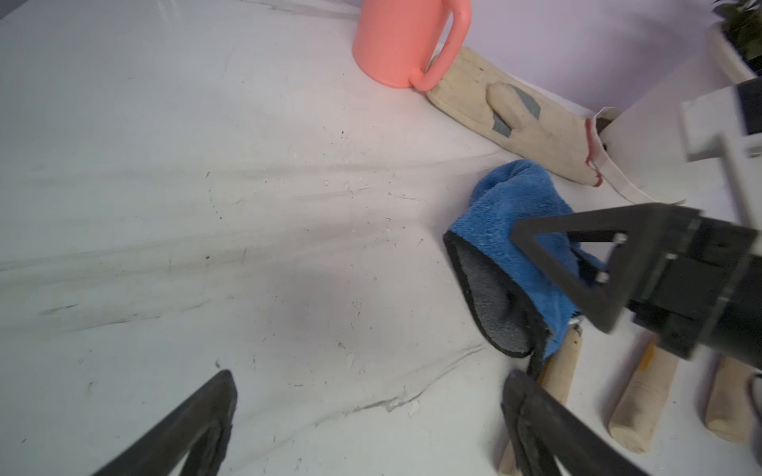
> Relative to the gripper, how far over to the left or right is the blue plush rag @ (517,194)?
Right 11.7 cm.
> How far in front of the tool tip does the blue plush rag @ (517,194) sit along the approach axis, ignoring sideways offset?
14.9 cm.
